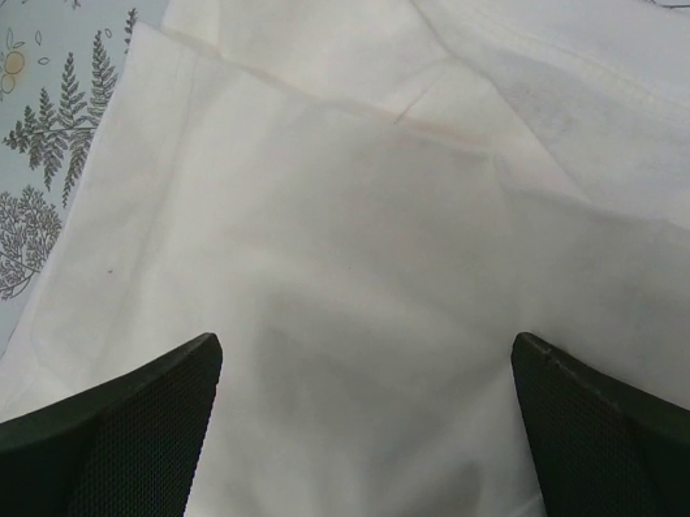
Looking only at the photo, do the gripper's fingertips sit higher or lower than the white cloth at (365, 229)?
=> lower
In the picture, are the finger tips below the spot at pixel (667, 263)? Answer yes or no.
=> yes
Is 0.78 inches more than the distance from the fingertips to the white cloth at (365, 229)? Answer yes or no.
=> no
